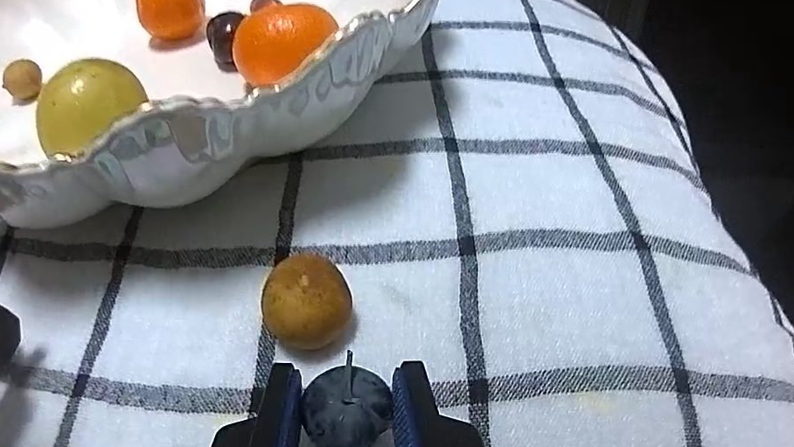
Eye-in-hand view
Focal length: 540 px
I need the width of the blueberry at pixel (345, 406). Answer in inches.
0.8
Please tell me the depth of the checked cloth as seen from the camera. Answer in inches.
7.3
